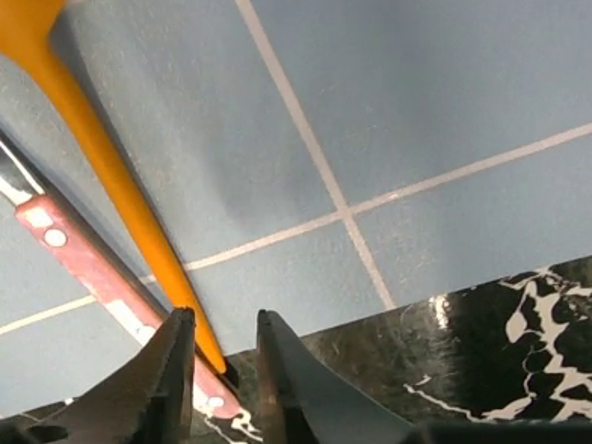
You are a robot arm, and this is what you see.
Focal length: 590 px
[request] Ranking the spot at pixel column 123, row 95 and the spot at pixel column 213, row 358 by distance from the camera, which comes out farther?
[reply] The spot at pixel column 213, row 358.
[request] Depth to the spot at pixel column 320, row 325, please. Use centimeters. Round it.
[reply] Around 20 cm.
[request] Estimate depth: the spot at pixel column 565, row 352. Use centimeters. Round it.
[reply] Around 22 cm.
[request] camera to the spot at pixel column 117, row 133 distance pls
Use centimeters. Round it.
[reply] Around 15 cm.
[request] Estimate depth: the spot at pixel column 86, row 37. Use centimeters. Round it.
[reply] Around 13 cm.
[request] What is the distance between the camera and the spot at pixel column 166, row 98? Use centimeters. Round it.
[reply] Around 14 cm.
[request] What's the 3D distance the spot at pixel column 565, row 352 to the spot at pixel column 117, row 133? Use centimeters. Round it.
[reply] Around 17 cm.
